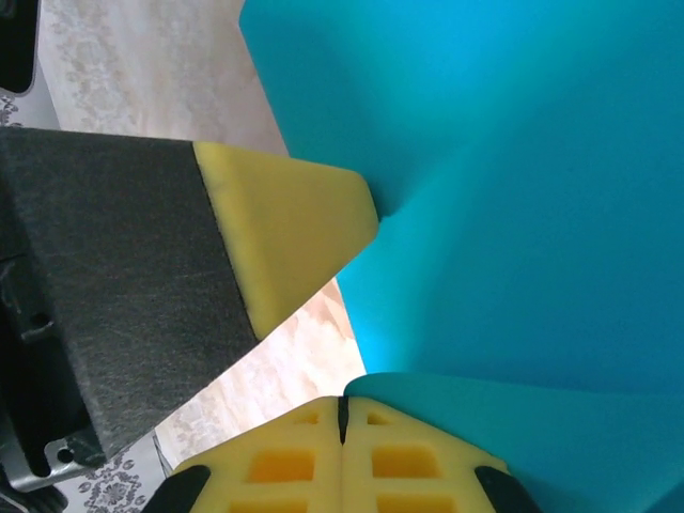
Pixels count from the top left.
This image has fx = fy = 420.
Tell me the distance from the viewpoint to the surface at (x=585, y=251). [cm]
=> Approx. 6.6 centimetres.
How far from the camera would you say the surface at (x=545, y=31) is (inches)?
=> Approx. 2.4 inches.
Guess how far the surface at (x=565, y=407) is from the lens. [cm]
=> Approx. 6.8 centimetres.
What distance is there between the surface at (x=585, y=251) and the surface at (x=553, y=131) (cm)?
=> Approx. 2.0 centimetres.
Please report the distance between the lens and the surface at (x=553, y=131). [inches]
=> Approx. 2.6 inches.
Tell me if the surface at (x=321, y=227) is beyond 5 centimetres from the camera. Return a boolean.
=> True
